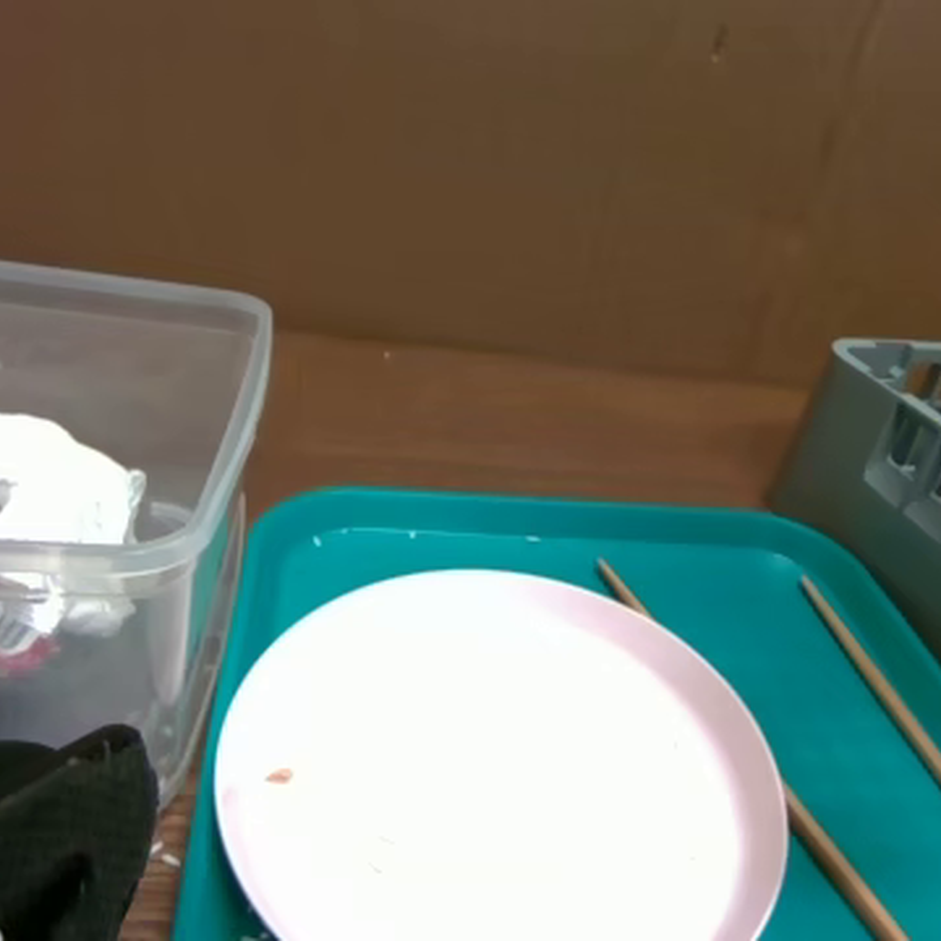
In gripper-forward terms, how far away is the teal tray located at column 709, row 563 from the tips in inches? 11.9 inches
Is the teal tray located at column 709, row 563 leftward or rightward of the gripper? Right
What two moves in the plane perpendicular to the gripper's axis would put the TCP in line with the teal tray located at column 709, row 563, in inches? 2.9 inches right and 6.4 inches down
